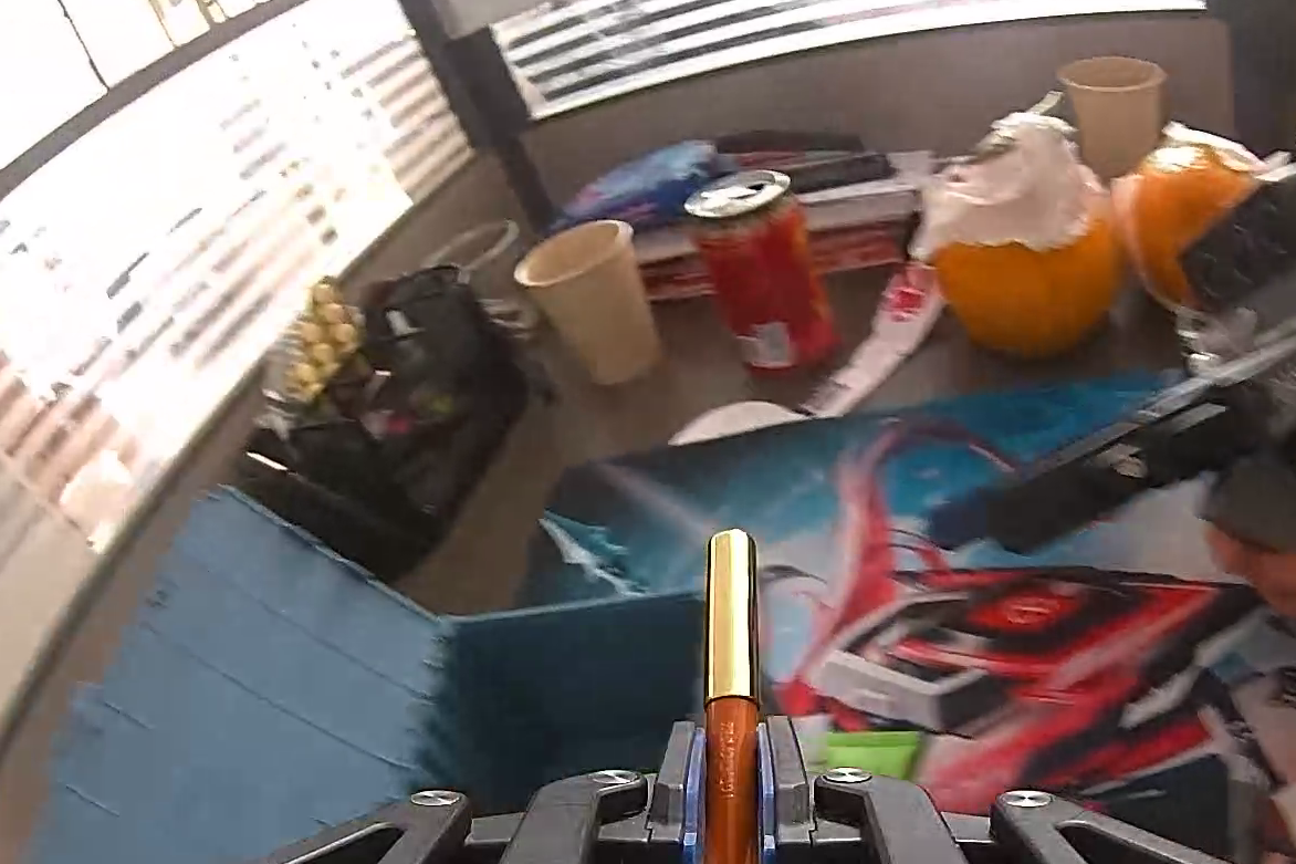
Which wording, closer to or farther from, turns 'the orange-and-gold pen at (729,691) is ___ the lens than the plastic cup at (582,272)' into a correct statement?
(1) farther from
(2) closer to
2
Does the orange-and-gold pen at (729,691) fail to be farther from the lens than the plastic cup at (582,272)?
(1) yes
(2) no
1
